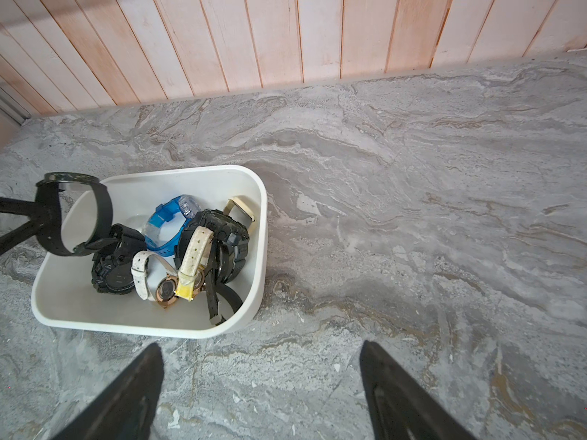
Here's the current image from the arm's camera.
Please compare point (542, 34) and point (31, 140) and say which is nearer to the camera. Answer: Point (542, 34)
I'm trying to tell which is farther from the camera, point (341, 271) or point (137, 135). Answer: Point (137, 135)
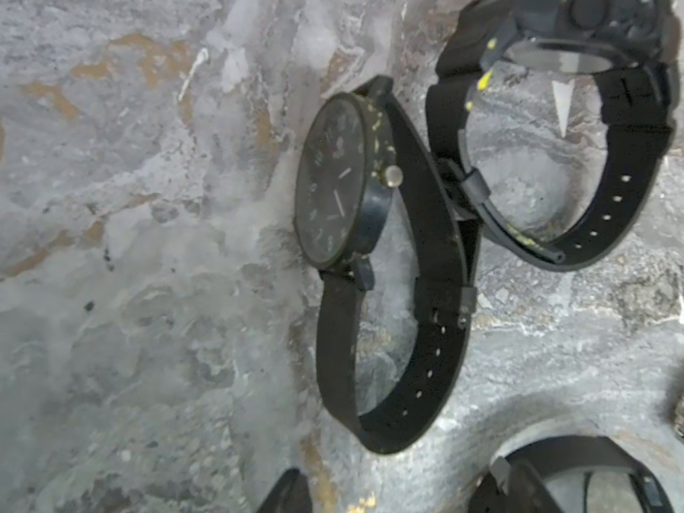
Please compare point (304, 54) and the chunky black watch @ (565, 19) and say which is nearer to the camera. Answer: The chunky black watch @ (565, 19)
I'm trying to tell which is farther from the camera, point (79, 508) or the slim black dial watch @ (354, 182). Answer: Point (79, 508)
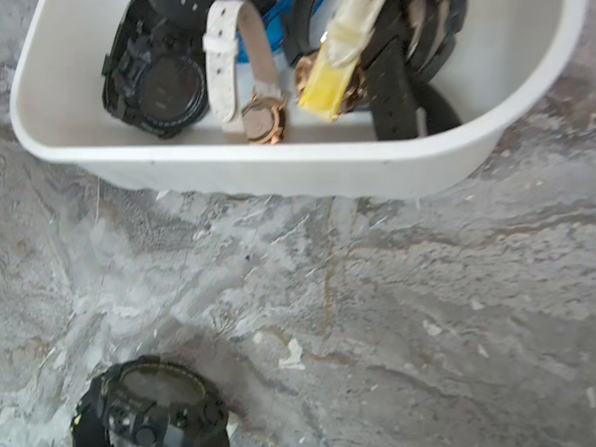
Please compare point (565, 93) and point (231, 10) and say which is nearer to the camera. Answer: Point (231, 10)
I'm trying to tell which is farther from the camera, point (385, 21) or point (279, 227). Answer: Point (279, 227)
